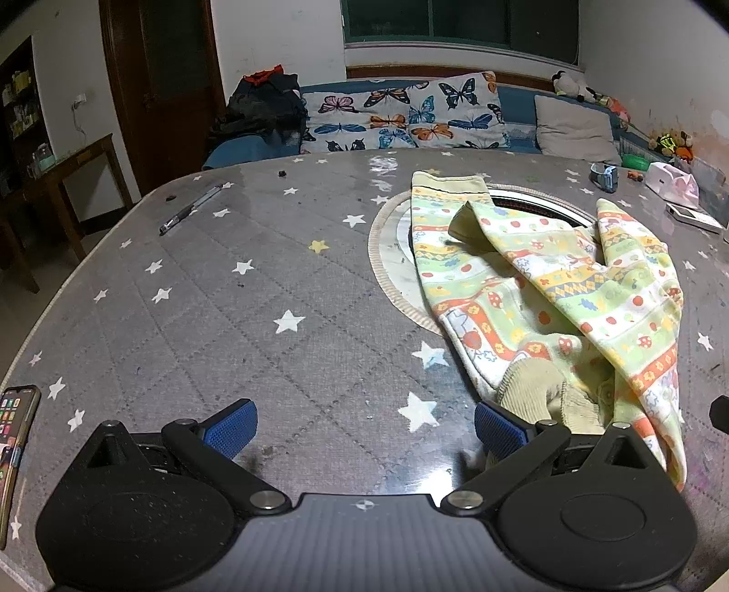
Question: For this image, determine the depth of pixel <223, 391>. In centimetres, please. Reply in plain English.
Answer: The estimated depth of pixel <223, 391> from the camera is 21 cm.

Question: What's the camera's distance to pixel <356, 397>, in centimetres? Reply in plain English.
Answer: From the lens, pixel <356, 397> is about 20 cm away.

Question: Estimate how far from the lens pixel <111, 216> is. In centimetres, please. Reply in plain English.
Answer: Pixel <111, 216> sits 213 cm from the camera.

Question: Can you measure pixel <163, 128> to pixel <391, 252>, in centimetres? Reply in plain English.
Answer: distance from pixel <163, 128> to pixel <391, 252> is roughly 241 cm

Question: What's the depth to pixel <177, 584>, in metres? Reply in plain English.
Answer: The distance between the lens and pixel <177, 584> is 0.03 m.

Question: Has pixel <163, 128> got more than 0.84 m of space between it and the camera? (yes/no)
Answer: yes

